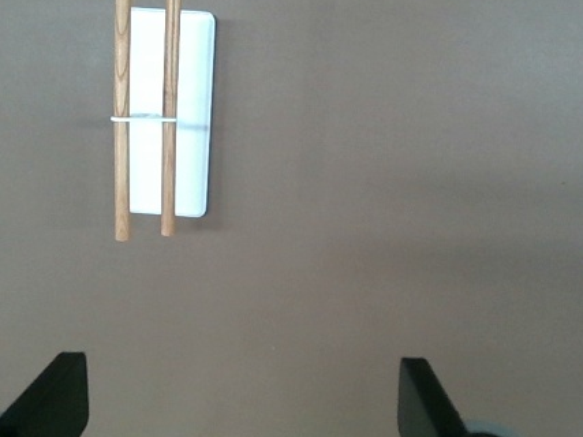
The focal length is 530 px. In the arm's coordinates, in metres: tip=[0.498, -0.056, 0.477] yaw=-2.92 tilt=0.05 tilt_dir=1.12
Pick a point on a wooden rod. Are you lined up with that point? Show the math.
Wooden rod: at (174, 3)
Going straight down, the gripper lands at: (281, 188)
Error right in the image ≈ -0.096 m
Error up in the image ≈ 0.196 m
Image right, in the arm's axes = (cos(yaw), sin(yaw)) = (cos(-2.92), sin(-2.92)) = (-0.976, -0.220)
Image up, in the arm's axes = (-sin(yaw), cos(yaw)) = (0.220, -0.976)
Move = error right × image right + error up × image up = -0.096 × (-0.976, -0.220) + 0.196 × (0.220, -0.976) = (0.137, -0.170) m
New position = tip + move = (0.498, -0.056) + (0.137, -0.170) = (0.635, -0.226) m
Distance to move = √(0.137² + (-0.170)²) = 0.218 m
Lined up (within 0.02 m)? 0.218 ≥ 0.02, so no
